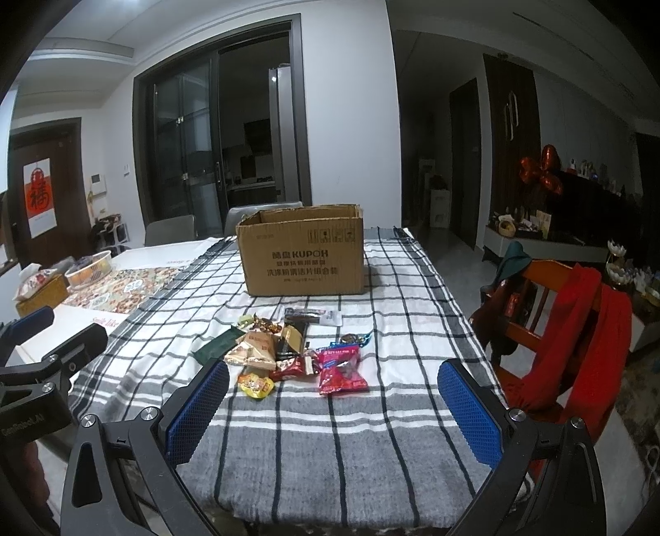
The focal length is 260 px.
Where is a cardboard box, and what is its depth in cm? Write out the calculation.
Pixel: (305, 250)
Edge pixels: (240, 253), (363, 248)
Size in the image = sqrt((363 - 240)**2 + (253 - 248)**2) = 123 px
Real size ~ 22.8 cm
Distance = focal length * real size / size in the image = 260 * 22.8 / 123 = 48.2 cm
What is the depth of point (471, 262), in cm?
237.6
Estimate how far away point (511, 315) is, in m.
0.525
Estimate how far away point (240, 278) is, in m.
0.592
